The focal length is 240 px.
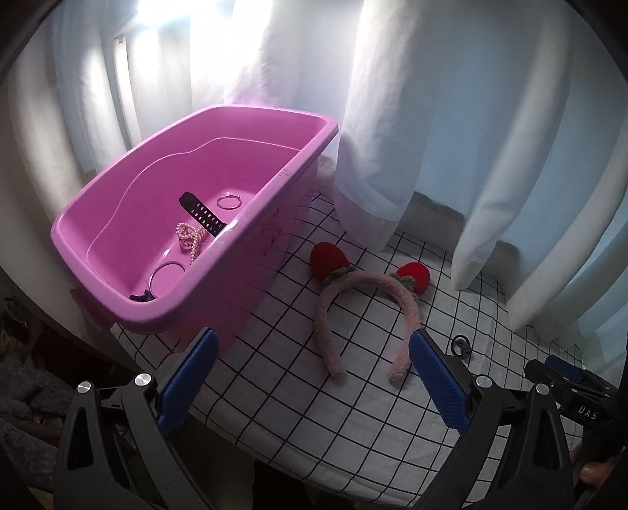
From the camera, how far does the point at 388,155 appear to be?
28.7 cm

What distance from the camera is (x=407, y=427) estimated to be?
0.784 feet

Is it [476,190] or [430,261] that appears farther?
[430,261]

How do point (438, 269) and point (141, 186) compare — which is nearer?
point (141, 186)

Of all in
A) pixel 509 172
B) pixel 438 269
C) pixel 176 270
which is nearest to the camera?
pixel 509 172

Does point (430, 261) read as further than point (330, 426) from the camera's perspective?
Yes

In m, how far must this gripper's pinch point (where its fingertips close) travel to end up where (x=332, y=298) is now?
0.20

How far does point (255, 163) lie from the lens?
40.5 cm

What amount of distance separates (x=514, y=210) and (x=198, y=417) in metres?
0.50

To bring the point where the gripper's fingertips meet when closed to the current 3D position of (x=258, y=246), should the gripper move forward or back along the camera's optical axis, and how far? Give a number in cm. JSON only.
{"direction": "forward", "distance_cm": 9.9}

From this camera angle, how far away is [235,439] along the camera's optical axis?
0.22 metres

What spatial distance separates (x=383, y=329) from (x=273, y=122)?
36.2cm

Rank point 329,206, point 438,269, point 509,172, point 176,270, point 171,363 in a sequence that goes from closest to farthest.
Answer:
1. point 171,363
2. point 509,172
3. point 176,270
4. point 438,269
5. point 329,206

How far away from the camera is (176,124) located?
0.30 m

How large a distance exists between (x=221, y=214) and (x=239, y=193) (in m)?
0.06

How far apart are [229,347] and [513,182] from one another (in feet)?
1.41

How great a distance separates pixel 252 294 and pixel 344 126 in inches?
10.95

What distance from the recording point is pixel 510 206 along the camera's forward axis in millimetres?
241

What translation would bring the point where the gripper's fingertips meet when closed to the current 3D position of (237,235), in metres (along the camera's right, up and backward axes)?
(-0.052, 0.053, -0.026)

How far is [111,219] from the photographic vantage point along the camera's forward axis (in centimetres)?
24.4

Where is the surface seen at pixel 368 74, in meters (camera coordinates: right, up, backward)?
(0.067, 0.231, -0.223)

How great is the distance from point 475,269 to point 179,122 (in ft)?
1.81

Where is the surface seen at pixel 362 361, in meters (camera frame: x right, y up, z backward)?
(0.063, -0.130, -0.295)

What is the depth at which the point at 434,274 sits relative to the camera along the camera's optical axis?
39.1 centimetres

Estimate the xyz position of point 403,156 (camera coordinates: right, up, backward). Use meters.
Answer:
(0.119, 0.142, -0.284)

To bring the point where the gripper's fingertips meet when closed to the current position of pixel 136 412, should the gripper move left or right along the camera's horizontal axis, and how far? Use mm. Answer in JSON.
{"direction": "left", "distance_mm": 54}

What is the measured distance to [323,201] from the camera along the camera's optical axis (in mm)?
481
